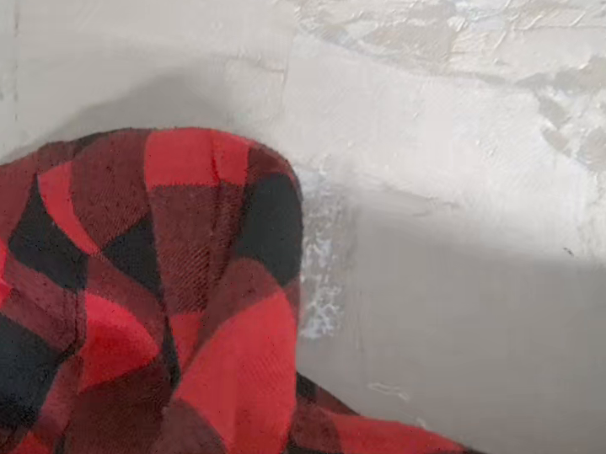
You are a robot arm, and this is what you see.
<question>If I'm looking through this camera, how far away is point <324, 265>, in millimetres?</question>
<answer>252 mm</answer>
<question>Could you estimate how far point <301, 129> is from the camera, in millimetres?</question>
<answer>264 mm</answer>
<question>Estimate how far from the lens point <428, 101> is. Give it in millimetres.</question>
<answer>271 mm</answer>
